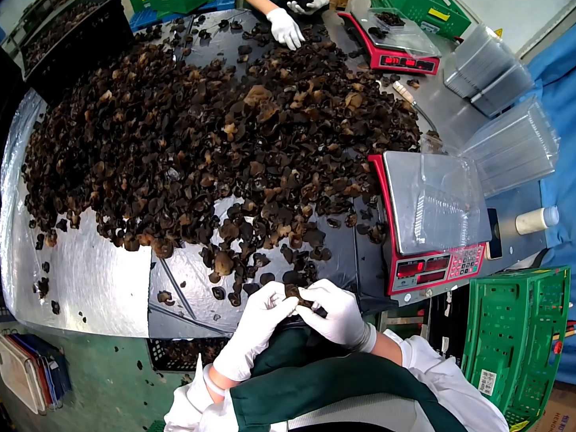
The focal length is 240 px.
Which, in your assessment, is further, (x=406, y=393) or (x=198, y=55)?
(x=198, y=55)

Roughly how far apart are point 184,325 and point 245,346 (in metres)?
0.225

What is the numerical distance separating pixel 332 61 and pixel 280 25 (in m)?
0.199

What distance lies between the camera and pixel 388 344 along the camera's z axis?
0.324 m

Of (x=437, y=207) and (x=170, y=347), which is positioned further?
(x=170, y=347)

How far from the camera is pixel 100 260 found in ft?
1.580

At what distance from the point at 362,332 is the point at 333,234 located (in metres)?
0.250

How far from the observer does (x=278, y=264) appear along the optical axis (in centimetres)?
51.0

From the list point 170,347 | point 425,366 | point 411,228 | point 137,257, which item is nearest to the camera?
point 425,366

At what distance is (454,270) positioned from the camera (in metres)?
0.485

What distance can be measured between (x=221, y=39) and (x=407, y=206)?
0.785 m

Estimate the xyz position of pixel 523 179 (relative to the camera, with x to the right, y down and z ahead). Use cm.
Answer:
(64.7, -11.1, 43.2)

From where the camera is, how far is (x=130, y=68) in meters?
0.470

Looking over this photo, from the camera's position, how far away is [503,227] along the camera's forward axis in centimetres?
59.9

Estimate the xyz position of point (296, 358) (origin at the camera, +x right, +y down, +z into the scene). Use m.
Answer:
(0.010, 0.227, 0.341)

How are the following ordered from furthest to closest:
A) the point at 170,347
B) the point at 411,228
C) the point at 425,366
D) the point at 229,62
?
the point at 170,347
the point at 229,62
the point at 411,228
the point at 425,366

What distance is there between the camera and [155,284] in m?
0.479

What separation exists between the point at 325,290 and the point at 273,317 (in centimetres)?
8.5

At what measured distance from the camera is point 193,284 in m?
0.484

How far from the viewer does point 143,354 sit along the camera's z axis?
3.725 ft

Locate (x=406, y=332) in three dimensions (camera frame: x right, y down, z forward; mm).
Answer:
(789, 776, 1355)

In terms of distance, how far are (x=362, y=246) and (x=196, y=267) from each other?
37.1 centimetres

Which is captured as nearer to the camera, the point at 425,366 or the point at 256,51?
the point at 425,366
